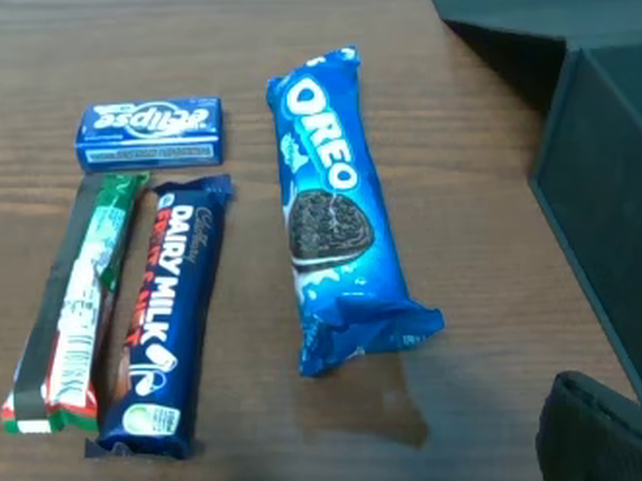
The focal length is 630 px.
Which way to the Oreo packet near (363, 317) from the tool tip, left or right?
Right.
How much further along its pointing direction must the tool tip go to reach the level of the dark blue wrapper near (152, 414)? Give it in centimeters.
9.5 centimeters.
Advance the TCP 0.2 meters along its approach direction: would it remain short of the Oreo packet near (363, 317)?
No.
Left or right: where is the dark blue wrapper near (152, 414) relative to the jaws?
Left.
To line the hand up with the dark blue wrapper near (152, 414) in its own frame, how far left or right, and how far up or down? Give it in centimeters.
Left by 3.3 centimeters, down by 10.2 centimeters.
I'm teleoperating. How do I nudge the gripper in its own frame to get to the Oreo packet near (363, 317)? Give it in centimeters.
Right by 4.3 centimeters, down by 7.3 centimeters, forward by 11.4 centimeters.
